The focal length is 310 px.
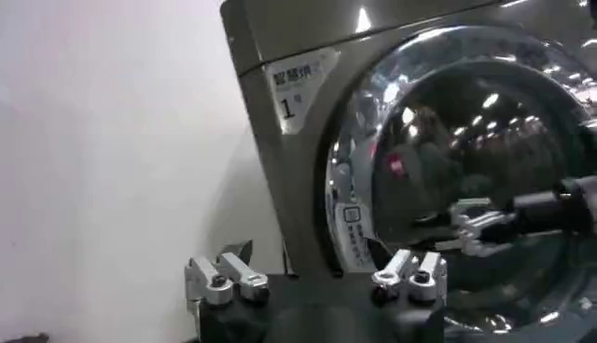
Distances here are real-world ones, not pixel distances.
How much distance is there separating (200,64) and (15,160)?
75.6 centimetres

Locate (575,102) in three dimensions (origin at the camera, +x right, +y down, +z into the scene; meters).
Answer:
(0.444, -0.118, 0.493)

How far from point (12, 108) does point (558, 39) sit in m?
1.633

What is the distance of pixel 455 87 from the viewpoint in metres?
0.512

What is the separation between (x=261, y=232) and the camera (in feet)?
3.991

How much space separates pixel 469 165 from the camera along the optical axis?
521mm

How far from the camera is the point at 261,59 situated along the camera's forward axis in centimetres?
51.2

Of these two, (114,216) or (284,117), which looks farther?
(114,216)

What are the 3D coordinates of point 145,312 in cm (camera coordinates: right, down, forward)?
(-56.3, 50.4, 112.2)

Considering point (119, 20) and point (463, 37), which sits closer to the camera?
point (463, 37)

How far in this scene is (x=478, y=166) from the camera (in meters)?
0.520

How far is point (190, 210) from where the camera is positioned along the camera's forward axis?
3.877 ft

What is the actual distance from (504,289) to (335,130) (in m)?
0.376

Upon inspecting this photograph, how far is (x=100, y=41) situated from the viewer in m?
1.197

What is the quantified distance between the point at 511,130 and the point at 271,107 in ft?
1.331

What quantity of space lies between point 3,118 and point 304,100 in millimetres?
1253

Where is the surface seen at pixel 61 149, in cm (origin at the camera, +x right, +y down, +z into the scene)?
(-88.8, -9.7, 113.8)

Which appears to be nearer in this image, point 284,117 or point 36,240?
point 284,117

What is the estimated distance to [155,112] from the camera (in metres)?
1.200

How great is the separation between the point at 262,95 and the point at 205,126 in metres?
0.771

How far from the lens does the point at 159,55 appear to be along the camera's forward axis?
48.29 inches
